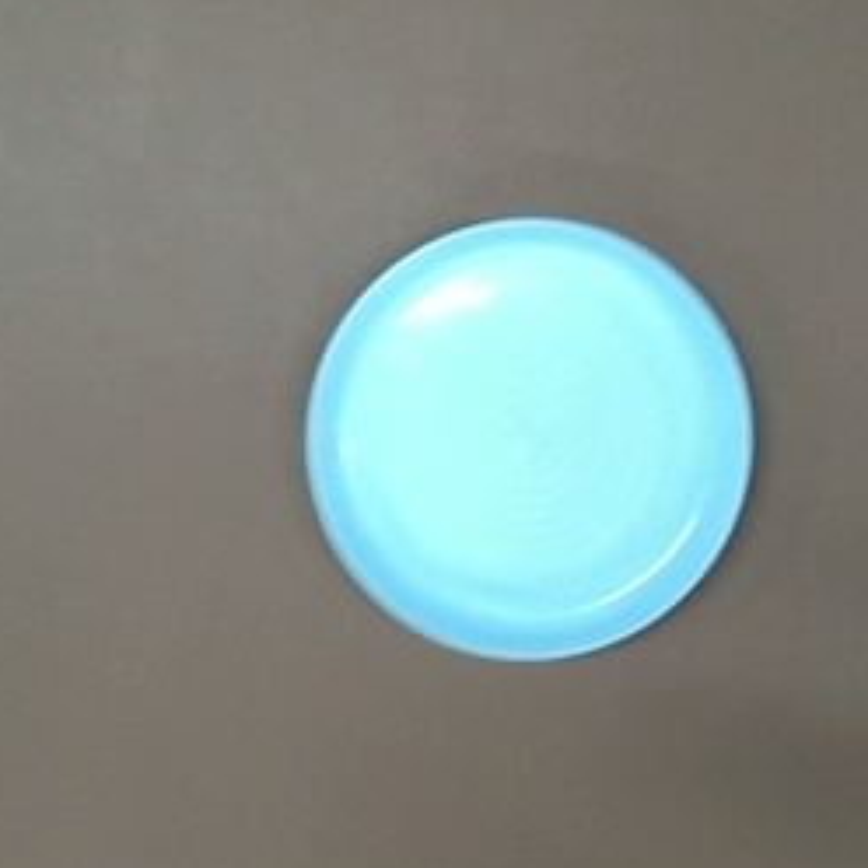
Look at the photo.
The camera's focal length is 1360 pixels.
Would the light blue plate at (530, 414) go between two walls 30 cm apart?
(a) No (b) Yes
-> b
